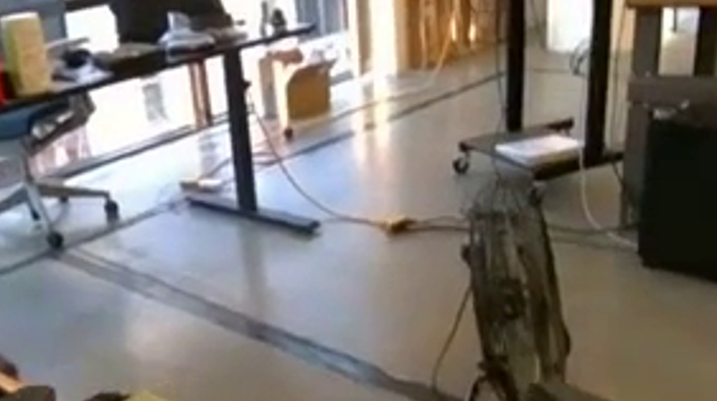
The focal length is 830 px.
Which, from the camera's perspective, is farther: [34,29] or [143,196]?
[143,196]

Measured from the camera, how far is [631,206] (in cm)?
309.3

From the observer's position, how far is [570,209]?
133.49 inches

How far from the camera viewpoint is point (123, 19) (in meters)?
3.156

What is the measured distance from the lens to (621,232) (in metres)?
3.152

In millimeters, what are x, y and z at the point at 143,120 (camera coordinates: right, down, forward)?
(-1146, -426, 4294)

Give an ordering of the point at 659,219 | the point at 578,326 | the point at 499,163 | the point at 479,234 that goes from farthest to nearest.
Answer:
the point at 499,163 > the point at 659,219 > the point at 578,326 > the point at 479,234

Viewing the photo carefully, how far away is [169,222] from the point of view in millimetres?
3510

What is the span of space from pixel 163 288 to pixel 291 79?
212.9 centimetres

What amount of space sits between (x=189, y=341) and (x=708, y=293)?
1603mm

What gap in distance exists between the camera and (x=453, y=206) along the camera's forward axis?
3453 mm

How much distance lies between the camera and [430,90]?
17.454 ft

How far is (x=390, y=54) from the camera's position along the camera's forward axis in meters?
5.678

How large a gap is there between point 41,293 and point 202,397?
1.027 metres

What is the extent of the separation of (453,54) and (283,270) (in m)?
3.350

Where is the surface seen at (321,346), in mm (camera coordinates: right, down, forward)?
(-115, 437, 2437)

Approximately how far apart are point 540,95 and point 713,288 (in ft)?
5.750

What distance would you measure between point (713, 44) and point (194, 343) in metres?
2.180

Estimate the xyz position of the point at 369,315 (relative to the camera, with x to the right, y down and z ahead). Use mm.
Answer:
(28, 369, 2617)

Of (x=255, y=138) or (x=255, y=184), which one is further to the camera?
(x=255, y=138)

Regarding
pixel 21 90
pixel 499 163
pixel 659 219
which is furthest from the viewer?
pixel 499 163

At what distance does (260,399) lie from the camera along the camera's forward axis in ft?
7.129
